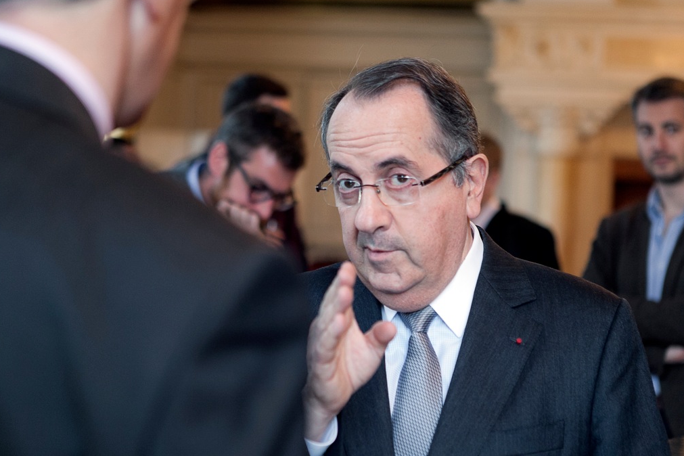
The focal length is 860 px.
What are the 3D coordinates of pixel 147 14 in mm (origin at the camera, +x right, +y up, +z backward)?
(-187, 205, -824)

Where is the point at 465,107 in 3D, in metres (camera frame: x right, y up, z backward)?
(0.26, 0.26, -1.85)

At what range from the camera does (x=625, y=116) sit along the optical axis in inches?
265

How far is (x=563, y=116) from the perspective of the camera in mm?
6298

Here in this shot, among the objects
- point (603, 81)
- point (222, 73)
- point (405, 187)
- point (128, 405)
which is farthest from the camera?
point (222, 73)

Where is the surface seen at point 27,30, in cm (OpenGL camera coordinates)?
(-28, 18, -77)

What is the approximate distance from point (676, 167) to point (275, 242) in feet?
5.58

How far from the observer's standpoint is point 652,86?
3.74 meters

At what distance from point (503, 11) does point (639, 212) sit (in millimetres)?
2950

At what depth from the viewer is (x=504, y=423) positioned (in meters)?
1.64

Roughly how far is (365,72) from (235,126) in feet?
5.69

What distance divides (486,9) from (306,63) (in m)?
1.69

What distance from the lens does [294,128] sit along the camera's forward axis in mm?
3563

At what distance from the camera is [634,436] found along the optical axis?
168 cm

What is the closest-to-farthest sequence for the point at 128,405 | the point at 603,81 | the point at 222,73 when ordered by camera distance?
1. the point at 128,405
2. the point at 603,81
3. the point at 222,73

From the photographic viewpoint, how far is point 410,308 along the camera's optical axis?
1.78m

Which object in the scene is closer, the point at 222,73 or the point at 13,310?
the point at 13,310

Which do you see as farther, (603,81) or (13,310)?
(603,81)

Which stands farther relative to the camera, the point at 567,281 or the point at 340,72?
the point at 340,72

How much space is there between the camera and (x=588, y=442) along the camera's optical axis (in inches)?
66.8

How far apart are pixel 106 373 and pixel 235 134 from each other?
2.83m

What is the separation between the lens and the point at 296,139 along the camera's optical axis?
11.4ft

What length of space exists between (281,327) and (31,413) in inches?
8.4
